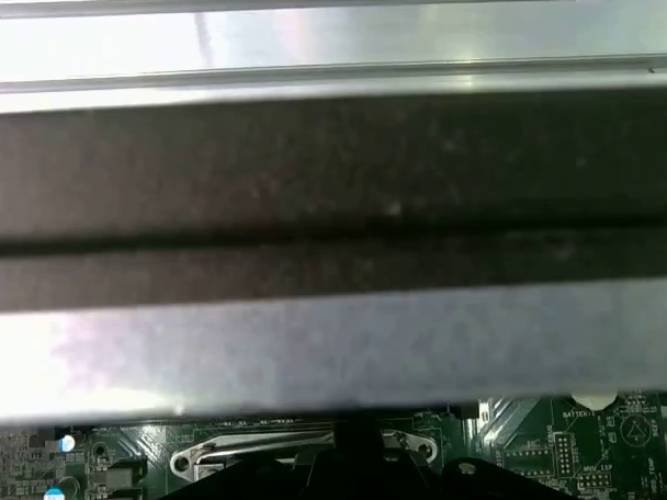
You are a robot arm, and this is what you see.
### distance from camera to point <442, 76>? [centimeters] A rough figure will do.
21

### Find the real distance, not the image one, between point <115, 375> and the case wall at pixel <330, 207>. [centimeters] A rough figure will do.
3

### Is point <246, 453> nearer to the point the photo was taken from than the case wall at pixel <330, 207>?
No.

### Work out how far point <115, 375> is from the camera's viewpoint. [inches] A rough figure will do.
2

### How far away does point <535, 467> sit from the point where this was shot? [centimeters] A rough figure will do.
17

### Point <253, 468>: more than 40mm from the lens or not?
Yes.

